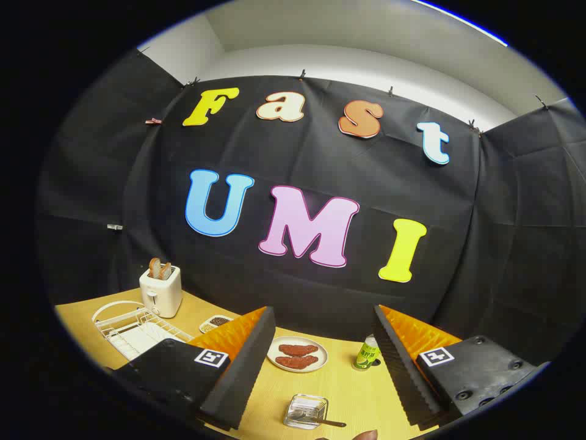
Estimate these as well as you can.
1. Taking depth into account, what's the distance between the surface at (403, 244) and the green can near (367, 354)?
I'd say 51 centimetres.
2. Taking depth into account, what's the distance between the surface at (408, 236) and the surface at (278, 98)?
I'd say 94 centimetres.
3. Taking depth into account, what's the distance between the surface at (231, 244) and the surface at (402, 277)?
I'd say 73 centimetres.
4. Taking depth into account, what's the distance between the surface at (185, 282) and the surface at (376, 101)?
I'd say 134 centimetres.
5. Distance of the green can near (367, 354) from the lens?
Roughly 41 centimetres from the viewpoint.
